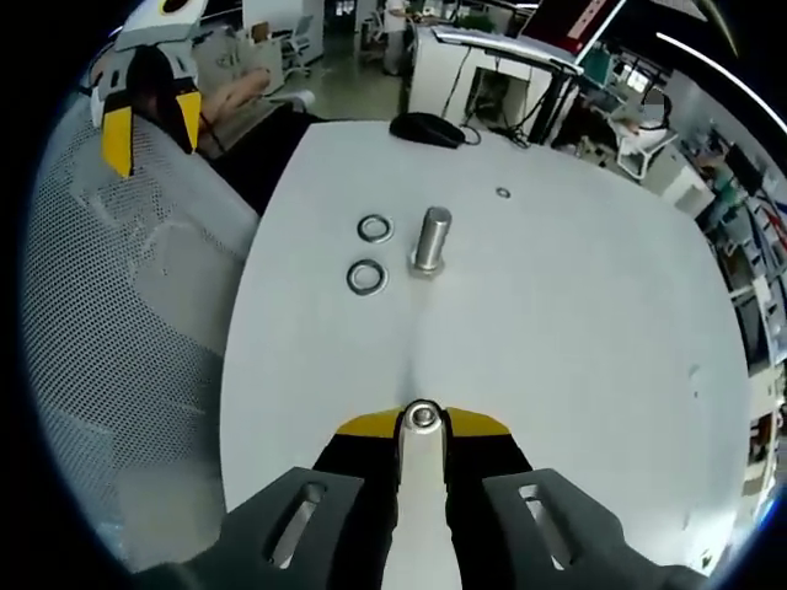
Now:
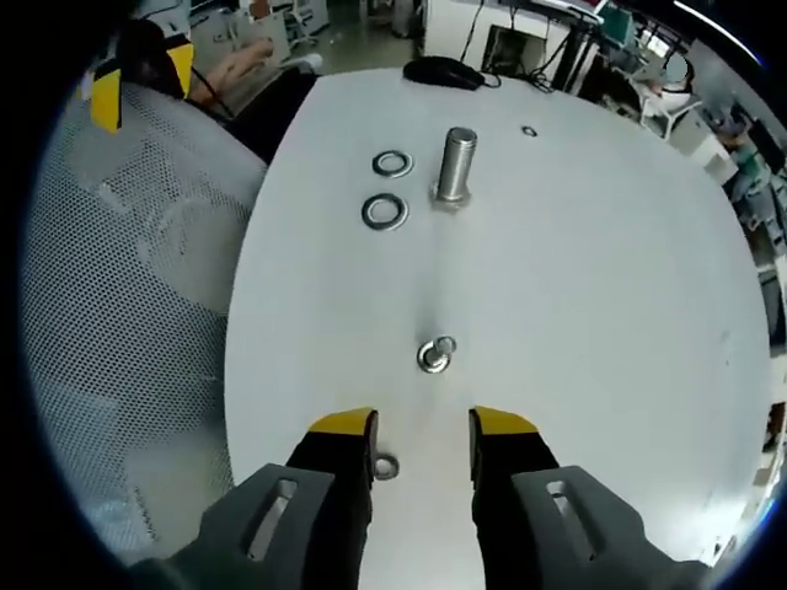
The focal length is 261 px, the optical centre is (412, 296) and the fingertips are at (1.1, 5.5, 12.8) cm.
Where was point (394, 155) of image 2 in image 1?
[377, 220]
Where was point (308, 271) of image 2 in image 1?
[298, 328]
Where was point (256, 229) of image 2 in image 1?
[249, 282]
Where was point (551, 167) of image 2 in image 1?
[522, 230]
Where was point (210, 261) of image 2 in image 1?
[205, 305]
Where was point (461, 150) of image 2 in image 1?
[437, 229]
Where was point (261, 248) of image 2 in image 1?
[254, 301]
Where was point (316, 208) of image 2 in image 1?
[304, 269]
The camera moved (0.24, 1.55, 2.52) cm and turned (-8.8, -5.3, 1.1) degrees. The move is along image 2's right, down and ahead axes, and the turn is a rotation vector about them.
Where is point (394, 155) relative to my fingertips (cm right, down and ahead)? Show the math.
In image 1: (377, 220)
Lens distortion: too large to triangulate
Estimated depth ≈ 21.3 cm
Right of the camera ≈ -1.6 cm
Down from the camera ≈ -12.9 cm
From the fingertips = (right, down, depth) - fingertips = (-1.6, -12.9, 21.3) - (1.1, 5.5, 12.8) = (-2.7, -18.4, 8.5) cm
Would the fingertips close on that exact spot? no
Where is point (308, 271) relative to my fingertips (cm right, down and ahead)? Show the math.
In image 1: (298, 328)
Lens distortion: too large to triangulate
Estimated depth ≈ 17.8 cm
Right of the camera ≈ -7.5 cm
Down from the camera ≈ -1.8 cm
From the fingertips = (right, down, depth) - fingertips = (-7.5, -1.8, 17.8) - (1.1, 5.5, 12.8) = (-8.6, -7.3, 5.0) cm
Would the fingertips close on that exact spot? no
